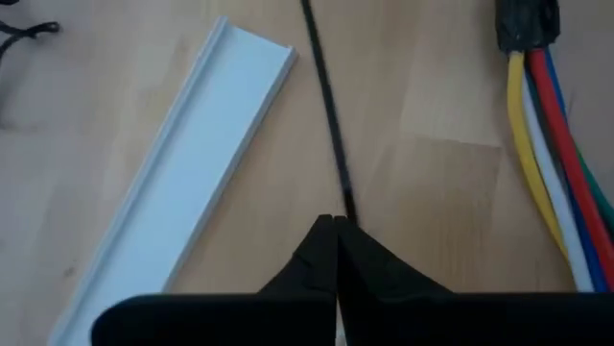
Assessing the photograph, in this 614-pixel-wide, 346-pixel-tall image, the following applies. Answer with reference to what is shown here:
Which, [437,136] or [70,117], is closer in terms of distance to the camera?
[437,136]

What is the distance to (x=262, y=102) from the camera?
155 millimetres

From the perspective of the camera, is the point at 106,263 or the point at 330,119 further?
the point at 106,263

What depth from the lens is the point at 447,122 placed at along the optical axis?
0.128m

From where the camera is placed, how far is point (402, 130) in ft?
0.438

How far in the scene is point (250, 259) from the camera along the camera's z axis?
0.487 feet

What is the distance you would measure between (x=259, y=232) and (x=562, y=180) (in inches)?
4.82

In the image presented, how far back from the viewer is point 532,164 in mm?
110

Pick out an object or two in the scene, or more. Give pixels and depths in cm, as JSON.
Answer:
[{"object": "ziptie", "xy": [329, 106], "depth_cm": 14.5}]

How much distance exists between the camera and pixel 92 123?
19.3cm

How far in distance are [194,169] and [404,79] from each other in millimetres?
113

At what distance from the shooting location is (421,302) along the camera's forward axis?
43 mm

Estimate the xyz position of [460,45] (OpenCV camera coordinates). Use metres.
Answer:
(0.064, -0.055, 0.130)

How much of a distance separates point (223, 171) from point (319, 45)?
3.09 inches

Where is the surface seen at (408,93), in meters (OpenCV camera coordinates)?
(0.043, -0.036, 0.135)

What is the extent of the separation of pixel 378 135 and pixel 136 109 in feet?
0.465

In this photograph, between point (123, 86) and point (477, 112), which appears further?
point (123, 86)

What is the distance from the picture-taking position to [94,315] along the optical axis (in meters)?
0.174
